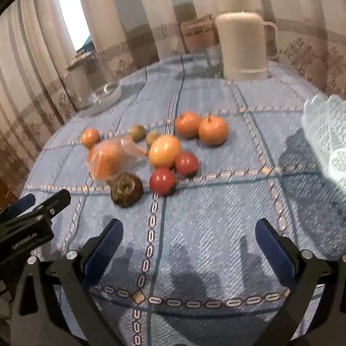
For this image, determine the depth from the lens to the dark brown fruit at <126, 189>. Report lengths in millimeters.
177 millimeters.
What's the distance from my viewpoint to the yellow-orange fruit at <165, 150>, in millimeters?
Roughly 188 millimeters from the viewpoint.
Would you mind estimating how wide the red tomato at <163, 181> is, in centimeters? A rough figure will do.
roughly 3 centimeters
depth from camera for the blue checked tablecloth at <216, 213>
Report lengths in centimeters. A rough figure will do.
The blue checked tablecloth at <216, 213> sits about 15 centimeters away.
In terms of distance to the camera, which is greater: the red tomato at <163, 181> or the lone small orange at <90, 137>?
the lone small orange
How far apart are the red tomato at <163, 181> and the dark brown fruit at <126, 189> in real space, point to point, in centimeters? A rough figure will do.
About 5 centimeters, straight-line.
